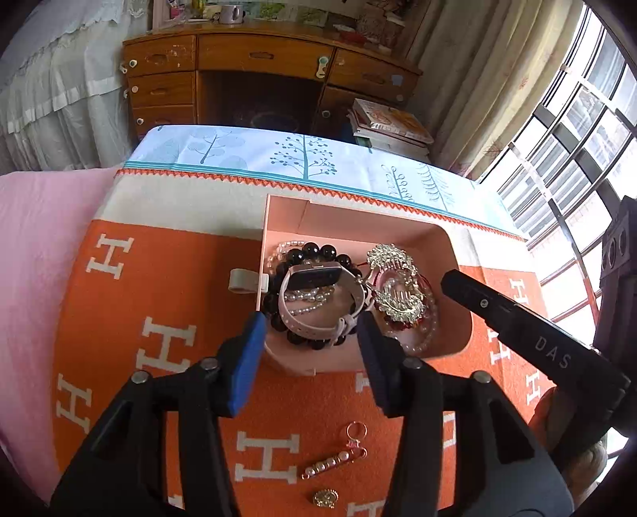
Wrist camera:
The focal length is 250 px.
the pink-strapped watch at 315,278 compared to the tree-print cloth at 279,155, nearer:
The pink-strapped watch.
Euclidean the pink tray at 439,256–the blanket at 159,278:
261 mm.
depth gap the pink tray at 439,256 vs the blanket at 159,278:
44 mm.
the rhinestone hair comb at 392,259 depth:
207 mm.
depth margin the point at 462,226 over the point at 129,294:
139 mm.
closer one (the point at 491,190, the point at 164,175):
The point at 164,175.
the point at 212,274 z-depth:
193 mm.
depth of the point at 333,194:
271 mm.
